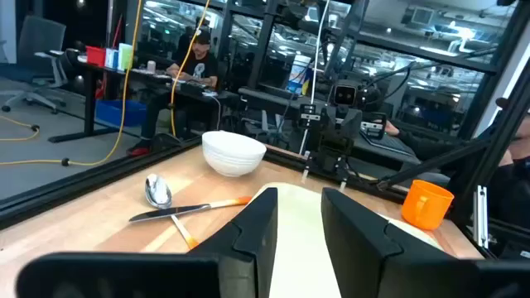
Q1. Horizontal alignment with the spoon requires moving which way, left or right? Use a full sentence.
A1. Compared with the jaws, the spoon is off to the left.

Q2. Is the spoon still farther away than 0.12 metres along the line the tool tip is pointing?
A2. Yes.

